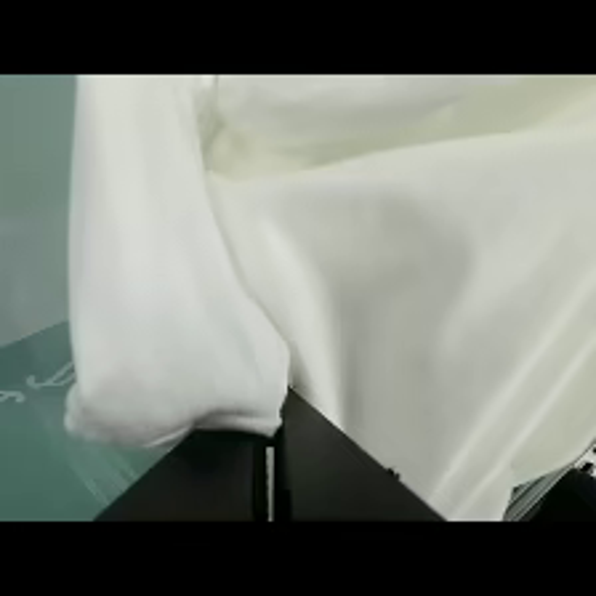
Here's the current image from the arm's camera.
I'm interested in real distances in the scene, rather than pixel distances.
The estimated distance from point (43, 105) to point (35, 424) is 0.109 m.
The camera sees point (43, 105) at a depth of 0.189 m.
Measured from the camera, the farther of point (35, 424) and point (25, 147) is point (35, 424).
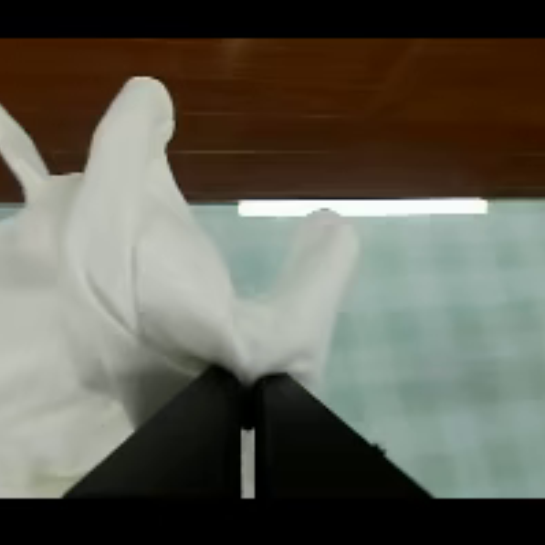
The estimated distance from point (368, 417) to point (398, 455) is 0.043 m.
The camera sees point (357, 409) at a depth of 0.606 m.
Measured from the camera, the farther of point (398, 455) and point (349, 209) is point (349, 209).
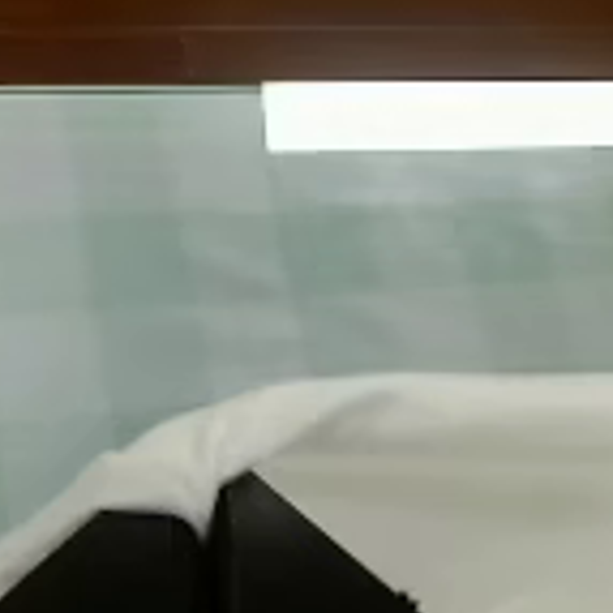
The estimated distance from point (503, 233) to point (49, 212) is 0.189 m.
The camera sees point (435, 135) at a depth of 0.450 m.
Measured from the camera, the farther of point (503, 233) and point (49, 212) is point (503, 233).
